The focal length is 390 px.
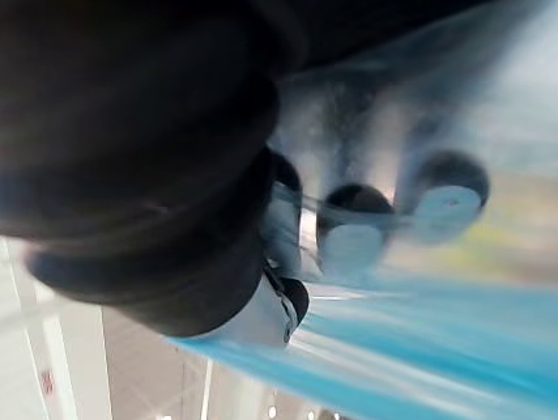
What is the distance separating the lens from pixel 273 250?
0.114 m

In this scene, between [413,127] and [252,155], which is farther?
[413,127]

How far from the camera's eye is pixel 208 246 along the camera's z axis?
63 mm

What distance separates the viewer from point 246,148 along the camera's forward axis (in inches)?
2.08

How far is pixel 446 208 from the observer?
0.292 ft

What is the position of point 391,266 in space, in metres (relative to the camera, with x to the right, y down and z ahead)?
(0.030, 0.015, 0.103)

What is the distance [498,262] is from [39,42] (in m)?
0.098

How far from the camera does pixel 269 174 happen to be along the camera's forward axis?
69 mm

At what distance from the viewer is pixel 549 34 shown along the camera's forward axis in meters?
0.061

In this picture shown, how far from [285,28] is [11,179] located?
3.8 centimetres

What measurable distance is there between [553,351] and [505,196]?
0.058 metres

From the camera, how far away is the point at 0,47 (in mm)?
43

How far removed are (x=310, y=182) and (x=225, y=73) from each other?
0.167 feet

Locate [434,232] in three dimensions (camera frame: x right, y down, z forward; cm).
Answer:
(3.8, 0.5, 9.3)

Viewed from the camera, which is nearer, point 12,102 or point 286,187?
point 12,102

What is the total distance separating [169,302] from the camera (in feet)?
0.225

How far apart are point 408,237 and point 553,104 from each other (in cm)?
4.1

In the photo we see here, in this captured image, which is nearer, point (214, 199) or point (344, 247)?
point (214, 199)

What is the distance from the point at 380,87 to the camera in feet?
0.245

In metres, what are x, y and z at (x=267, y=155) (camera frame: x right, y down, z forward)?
(-0.002, -0.009, 0.070)

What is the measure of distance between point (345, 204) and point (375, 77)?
3.1 centimetres
